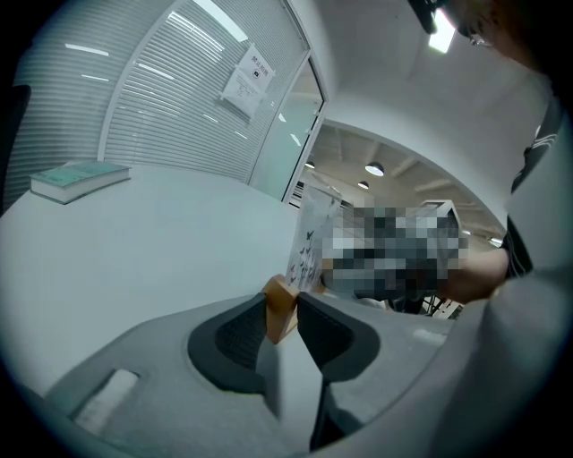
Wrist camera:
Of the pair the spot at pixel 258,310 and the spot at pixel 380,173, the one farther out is the spot at pixel 380,173.
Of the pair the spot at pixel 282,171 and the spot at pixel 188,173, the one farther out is the spot at pixel 282,171.
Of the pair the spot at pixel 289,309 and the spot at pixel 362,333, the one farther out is the spot at pixel 289,309.
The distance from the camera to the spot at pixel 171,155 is fifty-six centimetres.
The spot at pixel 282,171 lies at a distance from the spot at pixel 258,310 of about one hundred eighty-four centimetres.
